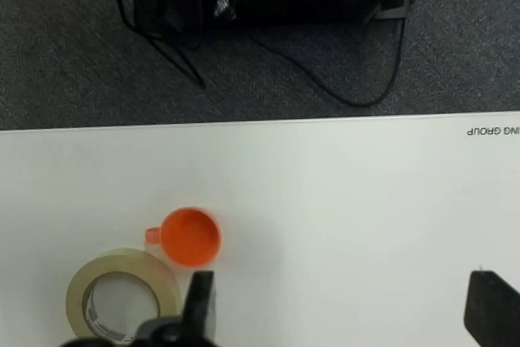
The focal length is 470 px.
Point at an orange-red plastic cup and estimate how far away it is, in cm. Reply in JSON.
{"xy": [188, 233], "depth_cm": 46.1}
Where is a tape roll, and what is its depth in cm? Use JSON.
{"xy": [129, 261], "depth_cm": 46.2}
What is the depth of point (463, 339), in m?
0.478
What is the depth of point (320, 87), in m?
1.167
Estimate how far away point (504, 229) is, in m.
0.453
